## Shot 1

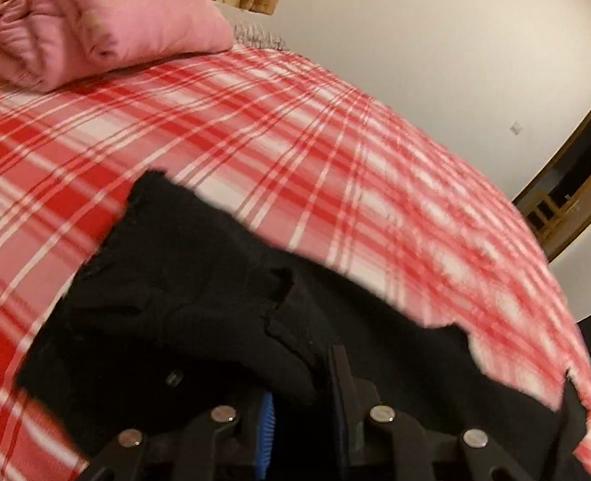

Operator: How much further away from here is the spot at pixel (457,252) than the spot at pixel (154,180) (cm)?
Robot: 29.4 cm
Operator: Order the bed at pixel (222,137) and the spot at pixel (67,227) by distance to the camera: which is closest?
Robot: The spot at pixel (67,227)
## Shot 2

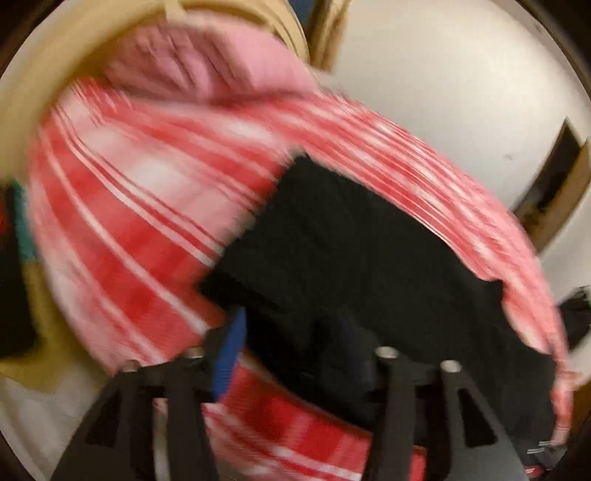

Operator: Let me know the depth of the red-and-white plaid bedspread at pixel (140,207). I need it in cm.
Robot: 17.8 cm
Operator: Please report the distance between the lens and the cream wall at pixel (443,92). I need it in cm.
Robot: 125.6 cm
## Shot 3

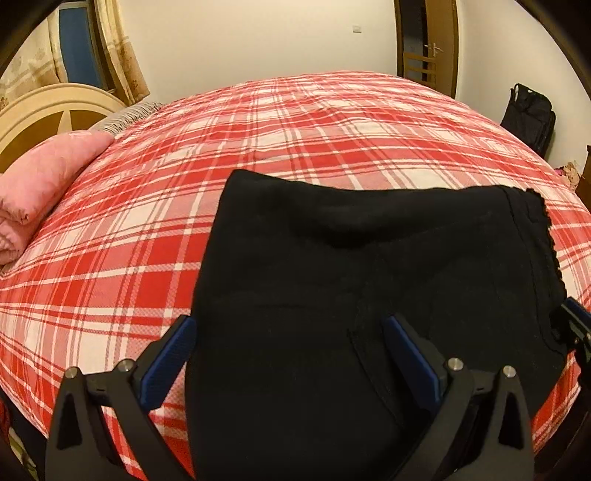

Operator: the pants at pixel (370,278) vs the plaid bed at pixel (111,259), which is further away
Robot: The plaid bed
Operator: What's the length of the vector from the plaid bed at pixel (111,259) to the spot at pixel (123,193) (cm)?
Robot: 16.5 cm
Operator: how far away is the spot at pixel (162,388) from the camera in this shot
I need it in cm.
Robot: 6.5 cm
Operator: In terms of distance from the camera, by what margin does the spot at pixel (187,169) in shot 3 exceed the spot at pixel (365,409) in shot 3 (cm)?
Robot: 20.7 cm
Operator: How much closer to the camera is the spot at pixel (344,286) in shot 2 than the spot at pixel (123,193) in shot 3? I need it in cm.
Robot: 13.1 cm
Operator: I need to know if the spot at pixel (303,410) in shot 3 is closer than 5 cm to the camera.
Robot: No
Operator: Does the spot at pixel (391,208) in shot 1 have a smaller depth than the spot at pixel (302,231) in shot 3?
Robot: No
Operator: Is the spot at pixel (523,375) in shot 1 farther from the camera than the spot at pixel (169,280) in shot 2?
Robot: Yes
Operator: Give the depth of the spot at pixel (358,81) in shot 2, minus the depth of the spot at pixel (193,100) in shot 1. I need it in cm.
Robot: 96.7 cm
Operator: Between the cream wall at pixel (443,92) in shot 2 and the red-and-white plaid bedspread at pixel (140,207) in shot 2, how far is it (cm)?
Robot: 228.3 cm
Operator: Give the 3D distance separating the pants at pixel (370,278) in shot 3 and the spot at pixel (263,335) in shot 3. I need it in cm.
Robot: 6.6 cm
